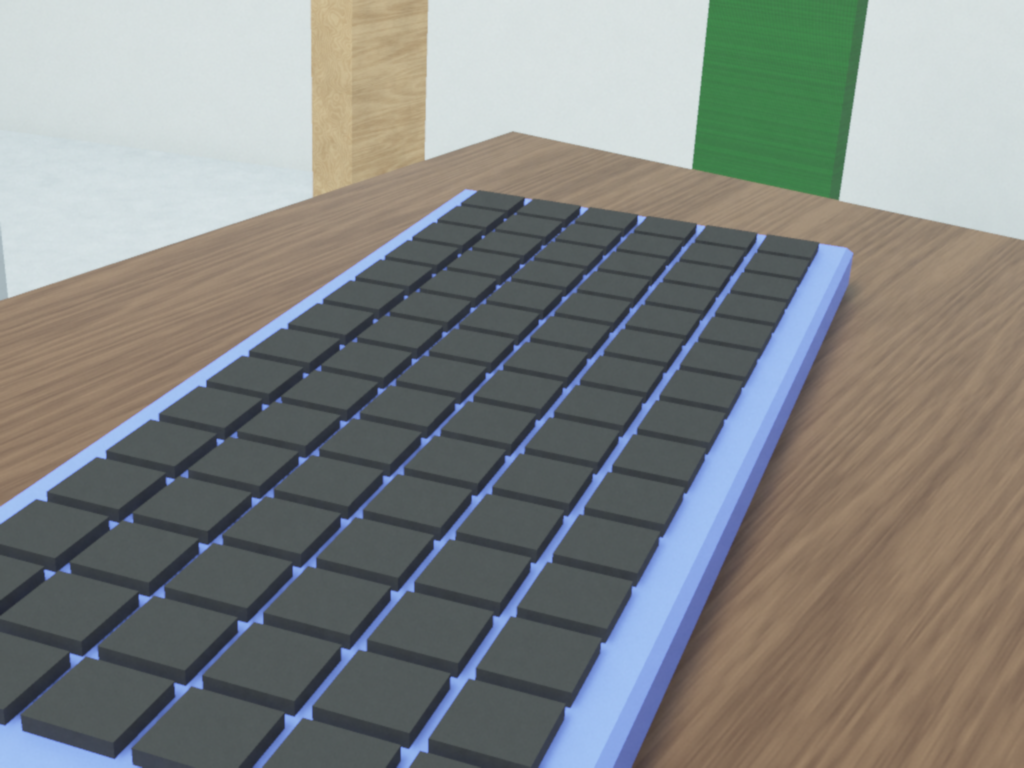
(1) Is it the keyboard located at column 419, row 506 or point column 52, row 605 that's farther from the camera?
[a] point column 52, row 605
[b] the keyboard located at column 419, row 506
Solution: b
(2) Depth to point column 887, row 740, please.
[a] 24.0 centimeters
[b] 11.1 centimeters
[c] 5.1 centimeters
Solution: a
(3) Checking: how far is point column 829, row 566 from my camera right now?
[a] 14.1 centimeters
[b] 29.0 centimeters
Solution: b
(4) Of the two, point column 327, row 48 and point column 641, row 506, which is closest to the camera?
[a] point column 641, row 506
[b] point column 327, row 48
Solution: a
